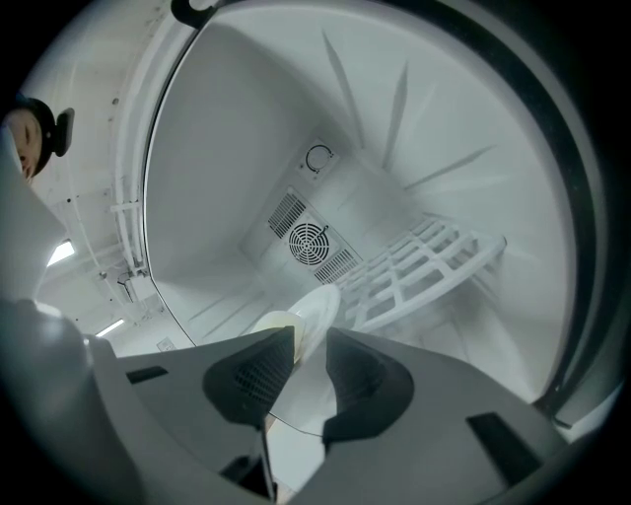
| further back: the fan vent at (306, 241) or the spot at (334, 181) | fan vent at (306, 241) |
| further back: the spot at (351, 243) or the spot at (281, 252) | spot at (281, 252) |
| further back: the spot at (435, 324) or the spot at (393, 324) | spot at (393, 324) |
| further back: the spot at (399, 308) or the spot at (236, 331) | spot at (236, 331) |
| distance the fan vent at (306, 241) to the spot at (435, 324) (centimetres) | 27.0 |
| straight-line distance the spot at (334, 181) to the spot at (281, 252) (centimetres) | 17.5 |
